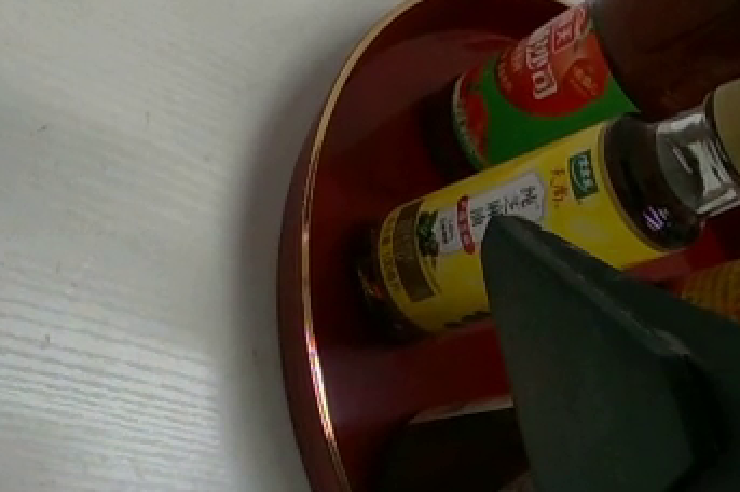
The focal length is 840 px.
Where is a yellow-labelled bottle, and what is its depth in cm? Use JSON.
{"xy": [628, 188], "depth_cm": 20.5}
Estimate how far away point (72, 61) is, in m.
0.260
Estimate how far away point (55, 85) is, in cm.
25.3
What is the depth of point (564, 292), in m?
0.109
